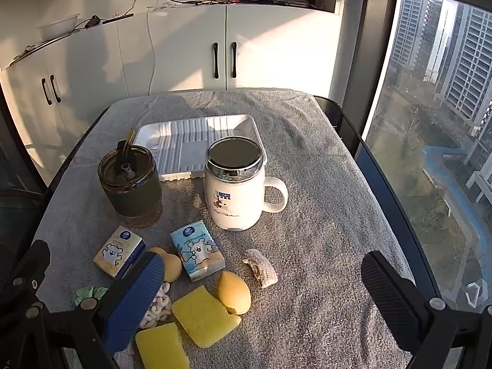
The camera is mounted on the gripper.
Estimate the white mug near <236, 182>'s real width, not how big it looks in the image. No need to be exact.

It measures about 9 cm.

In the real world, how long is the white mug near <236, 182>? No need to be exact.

It measures roughly 13 cm.

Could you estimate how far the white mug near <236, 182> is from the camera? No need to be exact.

That's 30 cm.

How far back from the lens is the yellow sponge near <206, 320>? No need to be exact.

The camera is 24 cm from the yellow sponge near <206, 320>.

